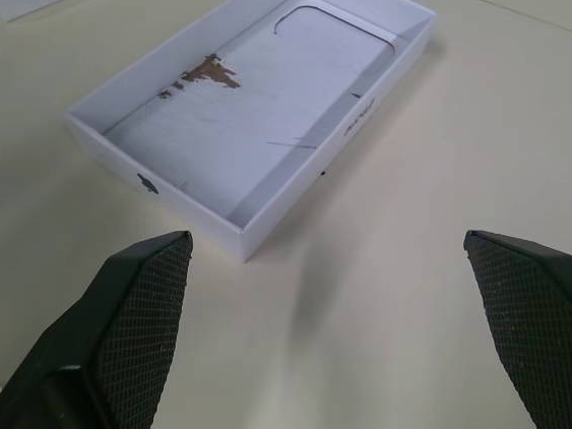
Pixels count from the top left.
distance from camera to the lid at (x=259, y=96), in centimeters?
~23.0 cm
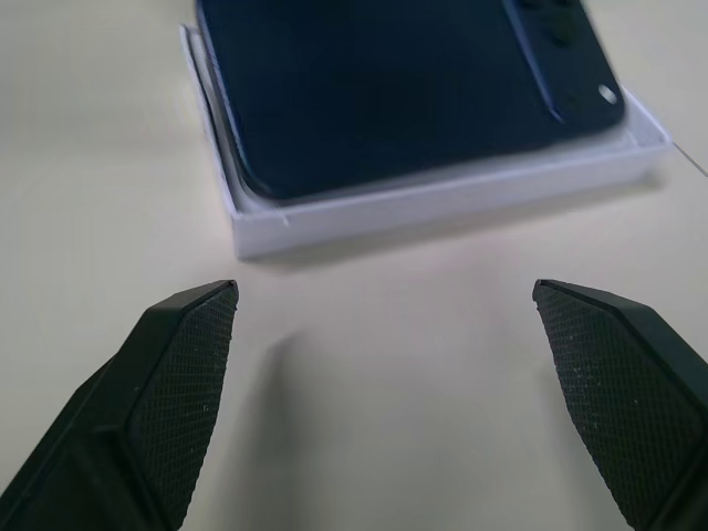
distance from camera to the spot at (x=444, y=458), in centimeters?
~11.0 cm
